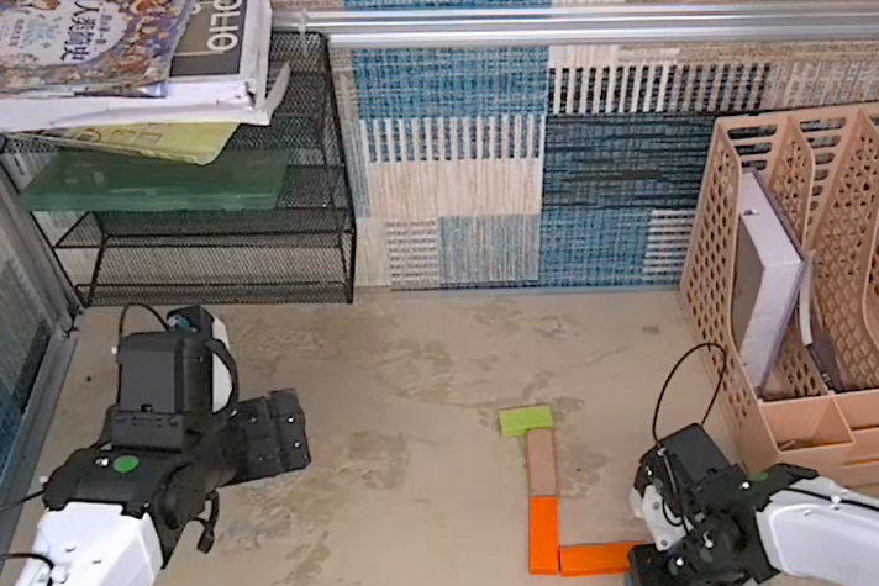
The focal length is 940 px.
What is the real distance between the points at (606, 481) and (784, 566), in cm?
38.2
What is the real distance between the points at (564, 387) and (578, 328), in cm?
9.6
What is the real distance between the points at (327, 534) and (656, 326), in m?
0.491
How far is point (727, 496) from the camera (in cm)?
71.6
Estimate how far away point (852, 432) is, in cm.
97.3
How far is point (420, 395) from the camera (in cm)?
113.1
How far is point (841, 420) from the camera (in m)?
0.987
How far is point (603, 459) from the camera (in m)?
1.061
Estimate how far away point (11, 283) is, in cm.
115.6
